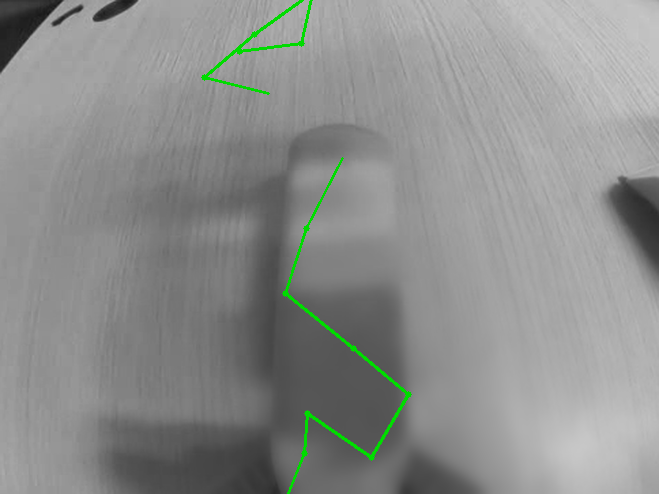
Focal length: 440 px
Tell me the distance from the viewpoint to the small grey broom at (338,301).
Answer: 12.6 cm
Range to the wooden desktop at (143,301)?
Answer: 19.1 cm
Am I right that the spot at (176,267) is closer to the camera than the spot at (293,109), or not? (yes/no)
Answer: Yes
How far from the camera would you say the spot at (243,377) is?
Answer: 16.8 cm
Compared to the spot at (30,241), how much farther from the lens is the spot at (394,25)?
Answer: 3.5 cm
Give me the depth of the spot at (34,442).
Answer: 16.2 cm
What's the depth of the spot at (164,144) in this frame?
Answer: 23.5 cm
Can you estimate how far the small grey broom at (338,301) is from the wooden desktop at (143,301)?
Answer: 11.1 cm
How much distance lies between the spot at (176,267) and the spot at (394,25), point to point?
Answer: 22.2 cm
